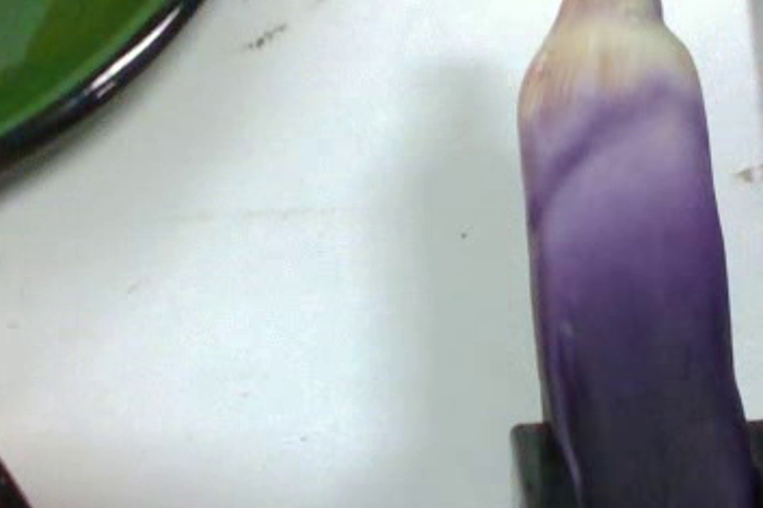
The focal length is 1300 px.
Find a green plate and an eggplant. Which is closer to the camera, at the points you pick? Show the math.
Green plate: pixel (9, 44), depth ≈ 27.0 cm
Eggplant: pixel (634, 305), depth ≈ 17.7 cm
Depths: 17.7 < 27.0
Closer: eggplant
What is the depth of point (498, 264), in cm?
26.7
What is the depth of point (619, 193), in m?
0.18
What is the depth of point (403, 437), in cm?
25.8
